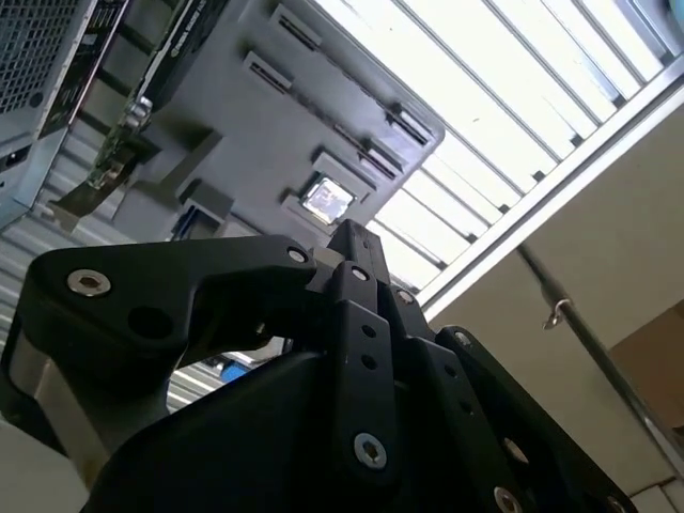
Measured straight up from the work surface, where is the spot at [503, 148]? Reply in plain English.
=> Its height is 0.0cm.
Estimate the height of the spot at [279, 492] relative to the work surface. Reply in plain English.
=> Its height is 31.8cm.
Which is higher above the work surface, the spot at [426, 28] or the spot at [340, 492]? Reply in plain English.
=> The spot at [340, 492] is higher.
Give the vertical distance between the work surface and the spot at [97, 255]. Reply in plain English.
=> It's 28.4cm up.
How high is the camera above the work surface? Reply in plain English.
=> The camera is at 35.0cm.
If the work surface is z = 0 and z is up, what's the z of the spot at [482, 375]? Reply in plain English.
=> Its height is 27.8cm.
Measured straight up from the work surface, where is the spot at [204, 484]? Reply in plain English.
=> Its height is 31.9cm.
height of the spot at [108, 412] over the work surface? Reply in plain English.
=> Its height is 30.8cm.
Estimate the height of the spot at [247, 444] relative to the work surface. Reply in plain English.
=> It's 31.2cm up.
